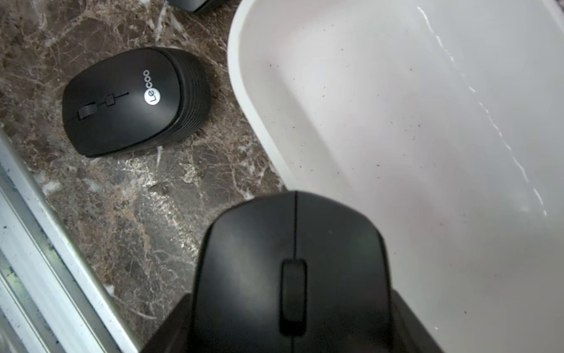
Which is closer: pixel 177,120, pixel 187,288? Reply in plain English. Going with pixel 177,120.
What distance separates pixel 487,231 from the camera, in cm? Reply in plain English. Depth: 20.5 cm.
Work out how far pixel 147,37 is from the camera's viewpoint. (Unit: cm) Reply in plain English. The depth is 20.0 cm.
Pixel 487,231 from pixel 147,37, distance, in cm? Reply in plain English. Best guess: 28.0 cm.
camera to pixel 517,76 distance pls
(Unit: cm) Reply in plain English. Looks like 18.1 cm.
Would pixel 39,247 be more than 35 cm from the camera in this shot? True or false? False.
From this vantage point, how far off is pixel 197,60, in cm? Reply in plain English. About 18.6 cm.
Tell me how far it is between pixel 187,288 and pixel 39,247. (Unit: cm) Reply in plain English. My estimate is 10.7 cm.
